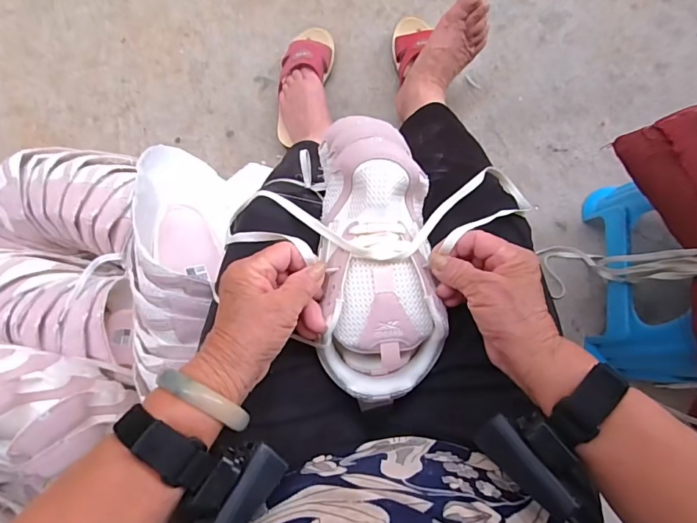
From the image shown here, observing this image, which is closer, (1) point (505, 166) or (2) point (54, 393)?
(2) point (54, 393)

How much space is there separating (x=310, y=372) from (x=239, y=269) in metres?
0.12

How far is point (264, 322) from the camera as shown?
0.983 feet

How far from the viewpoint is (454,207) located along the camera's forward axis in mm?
396

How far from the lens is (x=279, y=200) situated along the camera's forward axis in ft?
1.31

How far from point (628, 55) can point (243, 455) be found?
88.6 centimetres

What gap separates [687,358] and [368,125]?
481 millimetres

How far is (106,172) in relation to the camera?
0.66 meters

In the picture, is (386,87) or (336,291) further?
(386,87)

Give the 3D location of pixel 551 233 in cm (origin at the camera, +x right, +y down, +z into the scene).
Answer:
(34.6, -4.8, 72.7)

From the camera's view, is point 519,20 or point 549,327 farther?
point 519,20

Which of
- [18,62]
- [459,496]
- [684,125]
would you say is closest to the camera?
[459,496]

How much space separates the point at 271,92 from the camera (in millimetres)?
809

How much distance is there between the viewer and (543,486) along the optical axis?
26.6 cm

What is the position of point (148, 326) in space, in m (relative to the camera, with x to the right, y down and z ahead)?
(-0.216, 0.071, 0.493)

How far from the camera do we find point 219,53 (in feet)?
2.71

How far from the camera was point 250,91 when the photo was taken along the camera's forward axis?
81.6cm

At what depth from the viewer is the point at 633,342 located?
58.5 cm

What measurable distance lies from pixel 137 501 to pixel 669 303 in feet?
2.49

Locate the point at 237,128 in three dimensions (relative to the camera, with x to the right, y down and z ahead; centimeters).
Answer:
(-19.8, -24.1, 80.9)

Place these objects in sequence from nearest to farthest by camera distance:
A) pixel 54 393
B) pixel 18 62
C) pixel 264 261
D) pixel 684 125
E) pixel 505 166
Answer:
1. pixel 264 261
2. pixel 684 125
3. pixel 54 393
4. pixel 505 166
5. pixel 18 62

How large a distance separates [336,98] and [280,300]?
58.2 cm

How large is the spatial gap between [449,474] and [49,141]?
87.7 centimetres
